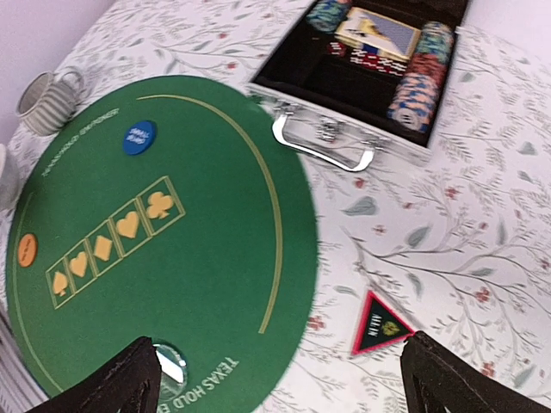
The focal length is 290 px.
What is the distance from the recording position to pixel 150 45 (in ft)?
1.33

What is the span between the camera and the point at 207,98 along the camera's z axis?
0.34 m

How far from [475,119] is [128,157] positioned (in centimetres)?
42.1

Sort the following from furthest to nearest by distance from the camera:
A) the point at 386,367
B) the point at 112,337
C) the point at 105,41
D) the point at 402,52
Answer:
the point at 105,41
the point at 402,52
the point at 112,337
the point at 386,367

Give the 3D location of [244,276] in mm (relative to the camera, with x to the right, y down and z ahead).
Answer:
(-30, 66, 265)

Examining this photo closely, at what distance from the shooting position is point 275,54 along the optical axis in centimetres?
30.7

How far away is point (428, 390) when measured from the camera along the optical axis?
76 mm

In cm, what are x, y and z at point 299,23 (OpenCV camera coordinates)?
(2.8, -22.8, 32.0)

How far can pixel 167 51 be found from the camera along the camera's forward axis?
1.280 ft

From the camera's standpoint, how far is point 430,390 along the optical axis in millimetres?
75

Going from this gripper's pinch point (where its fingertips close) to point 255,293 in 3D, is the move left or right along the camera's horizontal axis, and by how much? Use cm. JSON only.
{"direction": "left", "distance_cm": 2.1}

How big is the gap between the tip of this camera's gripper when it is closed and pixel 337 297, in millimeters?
165

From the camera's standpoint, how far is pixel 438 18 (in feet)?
0.92

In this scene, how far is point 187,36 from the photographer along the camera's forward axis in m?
0.39

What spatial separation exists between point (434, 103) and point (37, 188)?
549mm

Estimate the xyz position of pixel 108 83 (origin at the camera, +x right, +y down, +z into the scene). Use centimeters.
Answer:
(-27.2, -19.6, 39.3)

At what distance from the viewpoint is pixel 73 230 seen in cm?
31.5

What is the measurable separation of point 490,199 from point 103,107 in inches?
20.40

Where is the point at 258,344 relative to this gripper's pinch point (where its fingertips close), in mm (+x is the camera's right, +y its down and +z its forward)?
(-18, 73, 149)

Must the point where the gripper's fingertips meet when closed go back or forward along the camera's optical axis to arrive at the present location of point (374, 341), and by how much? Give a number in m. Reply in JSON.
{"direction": "forward", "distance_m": 0.133}

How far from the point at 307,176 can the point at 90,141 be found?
0.31 m

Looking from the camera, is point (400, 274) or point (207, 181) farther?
point (207, 181)

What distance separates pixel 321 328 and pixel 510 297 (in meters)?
0.19

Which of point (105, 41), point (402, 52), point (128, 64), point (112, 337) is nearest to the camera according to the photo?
point (112, 337)

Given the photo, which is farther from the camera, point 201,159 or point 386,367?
point 201,159

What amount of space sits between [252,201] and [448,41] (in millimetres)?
297

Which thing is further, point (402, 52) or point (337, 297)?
point (402, 52)
